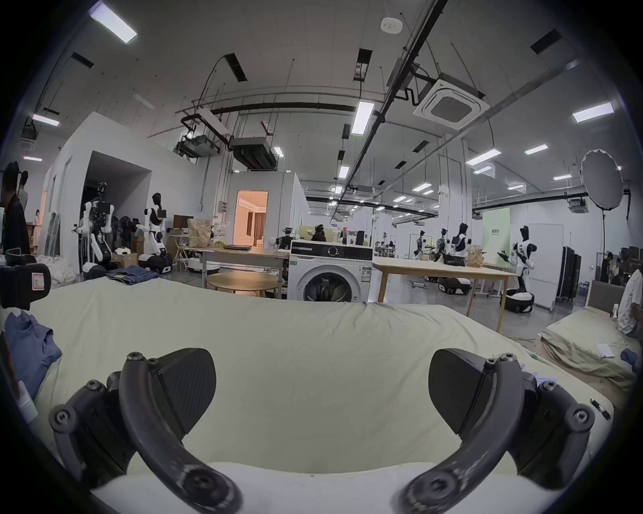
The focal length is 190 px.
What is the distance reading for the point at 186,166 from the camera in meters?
4.441

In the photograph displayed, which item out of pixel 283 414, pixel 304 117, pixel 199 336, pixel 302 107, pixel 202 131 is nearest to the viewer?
pixel 283 414

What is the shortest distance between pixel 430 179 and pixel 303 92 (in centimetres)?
612.9

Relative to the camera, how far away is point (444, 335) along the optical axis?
21.74 inches

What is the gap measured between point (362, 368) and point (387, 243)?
25.154 feet

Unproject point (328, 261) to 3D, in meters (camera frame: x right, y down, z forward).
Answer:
(0.045, 0.032, 1.293)

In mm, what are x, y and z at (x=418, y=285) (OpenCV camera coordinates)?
(2283, 677, 4069)

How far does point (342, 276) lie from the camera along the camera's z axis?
4.320 ft

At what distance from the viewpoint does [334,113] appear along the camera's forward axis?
517.9 cm

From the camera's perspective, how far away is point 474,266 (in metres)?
1.800

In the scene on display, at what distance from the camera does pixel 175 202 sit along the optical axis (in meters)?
4.305

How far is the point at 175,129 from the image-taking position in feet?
13.285

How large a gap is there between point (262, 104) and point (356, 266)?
4.108m

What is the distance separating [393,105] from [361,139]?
2539mm

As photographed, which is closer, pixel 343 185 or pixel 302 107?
pixel 302 107

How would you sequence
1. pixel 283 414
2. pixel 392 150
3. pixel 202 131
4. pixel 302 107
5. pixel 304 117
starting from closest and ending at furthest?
pixel 283 414 → pixel 302 107 → pixel 202 131 → pixel 304 117 → pixel 392 150

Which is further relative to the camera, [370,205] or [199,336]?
[370,205]

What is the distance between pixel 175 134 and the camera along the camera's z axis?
407.0cm

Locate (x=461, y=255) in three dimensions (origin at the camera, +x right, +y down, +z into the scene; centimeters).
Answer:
(301.2, -4.2, 338.3)

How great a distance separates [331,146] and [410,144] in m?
3.413

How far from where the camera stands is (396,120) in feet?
16.736

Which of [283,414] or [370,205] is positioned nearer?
[283,414]

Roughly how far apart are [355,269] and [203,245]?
122.7cm
